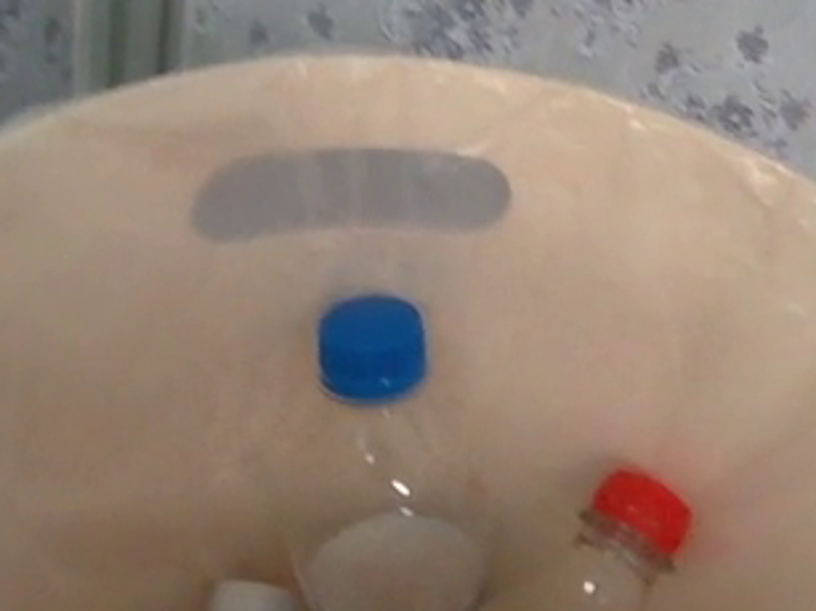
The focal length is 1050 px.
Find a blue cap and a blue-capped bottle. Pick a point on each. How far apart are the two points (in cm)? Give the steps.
Blue cap: pixel (370, 333), depth ≈ 28.8 cm
Blue-capped bottle: pixel (389, 532), depth ≈ 34.6 cm
Gap in the image plane ≈ 7.2 cm
Depth gap = 34.6 - 28.8 = 5.8 cm
Straight-line distance = sqrt(gap in the image plane^2 + depth gap^2) = sqrt(7.2^2 + 5.8^2) = 9.2 cm
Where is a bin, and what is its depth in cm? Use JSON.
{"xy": [27, 381], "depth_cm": 23.6}
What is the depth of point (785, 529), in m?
0.293
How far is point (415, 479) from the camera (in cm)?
34.8
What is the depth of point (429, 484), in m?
0.349
